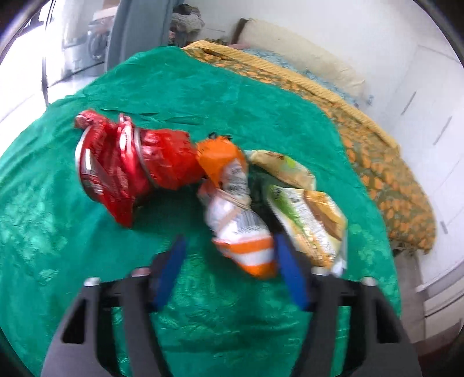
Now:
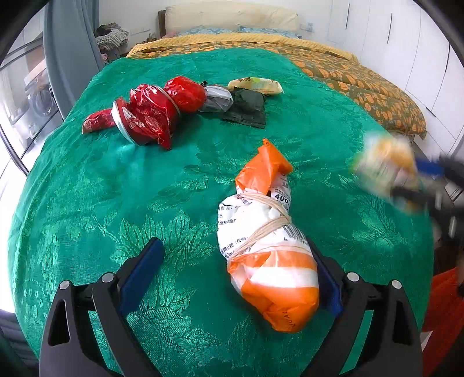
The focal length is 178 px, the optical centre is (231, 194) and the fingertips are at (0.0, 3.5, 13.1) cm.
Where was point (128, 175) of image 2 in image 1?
[74, 235]
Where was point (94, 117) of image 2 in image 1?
[87, 118]
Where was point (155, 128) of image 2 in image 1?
[112, 195]
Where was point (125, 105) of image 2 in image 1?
[93, 144]
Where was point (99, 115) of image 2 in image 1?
[91, 118]
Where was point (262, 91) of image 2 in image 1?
[290, 181]
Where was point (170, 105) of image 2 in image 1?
[139, 171]
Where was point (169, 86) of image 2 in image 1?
[150, 141]
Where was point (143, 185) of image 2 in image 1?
[82, 265]
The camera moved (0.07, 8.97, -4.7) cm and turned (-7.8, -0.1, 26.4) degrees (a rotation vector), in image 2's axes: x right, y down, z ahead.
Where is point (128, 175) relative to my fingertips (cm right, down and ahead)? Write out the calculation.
In image 1: (74, 235)
Lens distortion: too large to triangulate
Depth by eye ≈ 15.0 cm
Right of the camera ≈ -10.0 cm
Down from the camera ≈ -1.8 cm
From the fingertips = (right, down, depth) − fingertips = (-10.0, -1.8, 15.0) − (0.0, 3.5, 13.1) = (-10.0, -5.3, 1.9) cm
Between the fingers? no
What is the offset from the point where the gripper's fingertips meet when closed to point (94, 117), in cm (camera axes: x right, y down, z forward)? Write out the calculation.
In image 1: (87, 118)
Lens distortion: too large to triangulate
Depth by eye ≈ 18.9 cm
Right of the camera ≈ -20.6 cm
Down from the camera ≈ -11.5 cm
From the fingertips = (right, down, depth) − fingertips = (-20.6, -11.5, 18.9) − (0.0, 3.5, 13.1) = (-20.6, -15.0, 5.8) cm
Between the fingers? no
